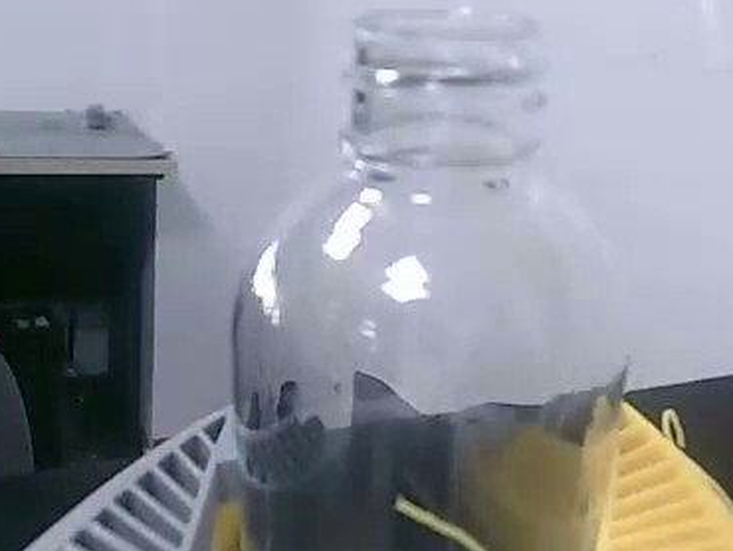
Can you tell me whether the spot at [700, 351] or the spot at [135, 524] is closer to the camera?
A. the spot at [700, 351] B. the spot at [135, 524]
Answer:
B. the spot at [135, 524]
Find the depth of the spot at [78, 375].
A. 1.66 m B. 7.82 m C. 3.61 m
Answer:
A. 1.66 m
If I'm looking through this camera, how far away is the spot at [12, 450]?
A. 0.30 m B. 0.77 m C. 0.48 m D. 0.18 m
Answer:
B. 0.77 m
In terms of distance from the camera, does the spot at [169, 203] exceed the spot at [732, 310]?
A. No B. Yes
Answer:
B. Yes
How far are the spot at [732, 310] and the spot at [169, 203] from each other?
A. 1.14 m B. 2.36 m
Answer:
A. 1.14 m
